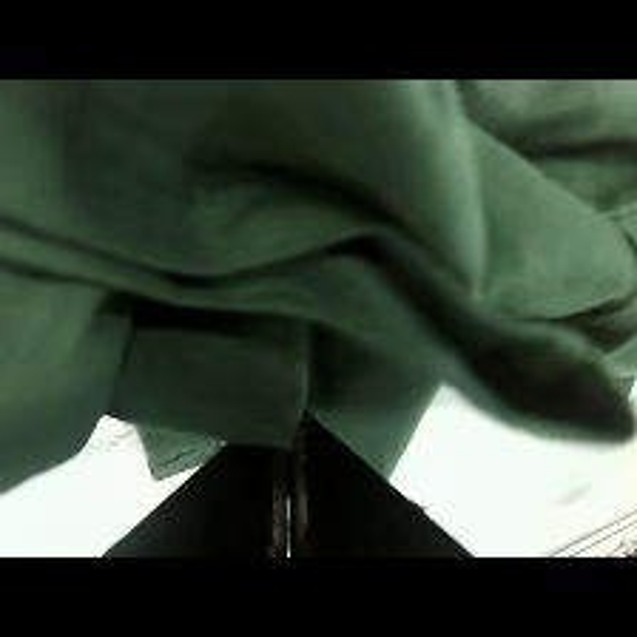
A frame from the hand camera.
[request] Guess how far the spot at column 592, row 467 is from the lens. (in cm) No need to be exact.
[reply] 46
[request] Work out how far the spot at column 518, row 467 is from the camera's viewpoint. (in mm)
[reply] 384
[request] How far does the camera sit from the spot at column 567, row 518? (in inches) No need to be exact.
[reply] 19
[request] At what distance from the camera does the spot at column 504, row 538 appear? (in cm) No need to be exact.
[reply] 42
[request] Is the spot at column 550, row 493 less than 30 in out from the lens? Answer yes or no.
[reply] Yes.
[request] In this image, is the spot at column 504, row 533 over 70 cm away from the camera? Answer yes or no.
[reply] No.
